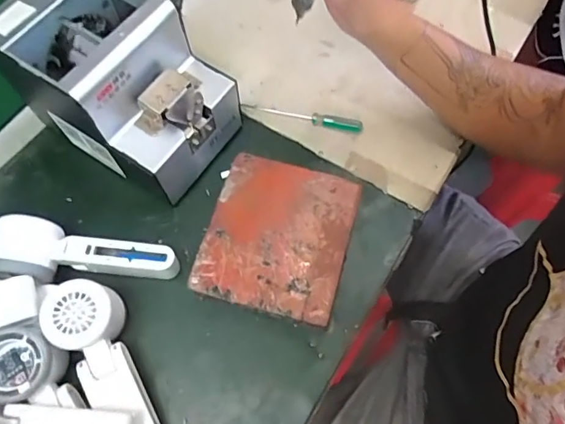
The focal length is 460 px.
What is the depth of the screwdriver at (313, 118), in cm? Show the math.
Edges: (241, 106), (363, 127)
True size parallel to the image plane ~ 14.0 cm
Size in pixels = sqrt((363 - 241)**2 + (127 - 106)**2) = 124 px
Distance from the camera = focal length * true size / size in pixels = 460 * 14.0 / 124 = 51.9 cm
